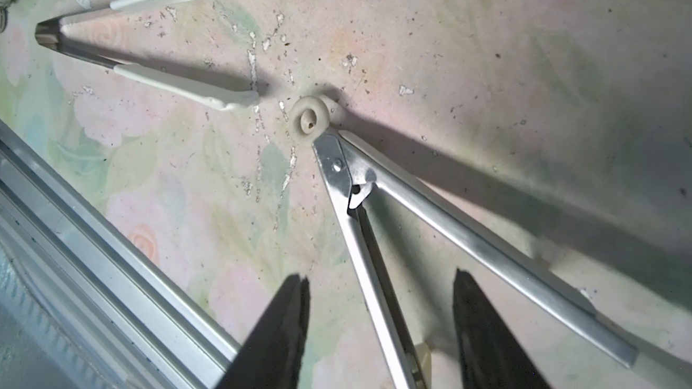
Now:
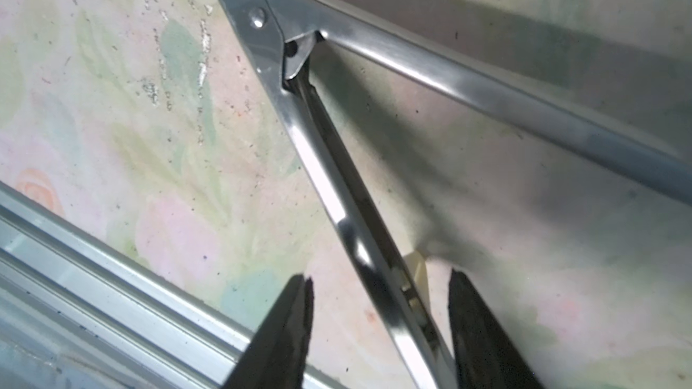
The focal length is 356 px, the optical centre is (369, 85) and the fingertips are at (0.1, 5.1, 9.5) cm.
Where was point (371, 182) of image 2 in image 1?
[396, 282]
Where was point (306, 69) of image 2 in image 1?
[363, 202]
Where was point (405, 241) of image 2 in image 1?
[417, 333]
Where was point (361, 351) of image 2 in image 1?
out of view
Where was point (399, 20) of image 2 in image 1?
[427, 175]
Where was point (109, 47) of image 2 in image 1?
[223, 151]
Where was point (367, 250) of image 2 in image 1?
[390, 336]
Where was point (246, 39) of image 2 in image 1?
[327, 176]
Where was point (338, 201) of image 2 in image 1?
[373, 295]
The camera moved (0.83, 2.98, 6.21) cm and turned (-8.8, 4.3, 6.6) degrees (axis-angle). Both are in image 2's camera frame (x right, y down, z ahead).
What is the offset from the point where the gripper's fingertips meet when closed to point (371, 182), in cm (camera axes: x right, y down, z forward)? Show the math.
Same point in image 1: (396, 282)
Lens distortion: small, but non-square pixels can throw off triangulation
Depth by eye ≈ 13.5 cm
Right of the camera ≈ 0.1 cm
Down from the camera ≈ 3.4 cm
Offset = (right, down, depth) - fingertips = (0.1, 3.4, 13.5) - (0.1, 5.1, 9.5) = (0.0, -1.7, 4.0) cm
Between the fingers? no
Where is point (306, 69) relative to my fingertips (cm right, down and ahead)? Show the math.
Same point in image 1: (363, 202)
Lens distortion: small, but non-square pixels can throw off triangulation
Depth by eye ≈ 10.7 cm
Right of the camera = (x - centre x) × depth / focal length = (306 - 369) × 10.7 / 356 = -1.9 cm
Down from the camera = (y - centre y) × depth / focal length = (69 - 85) × 10.7 / 356 = -0.5 cm
Offset = (right, down, depth) - fingertips = (-1.9, -0.5, 10.7) - (0.1, 5.1, 9.5) = (-2.0, -5.6, 1.2) cm
Between the fingers? no
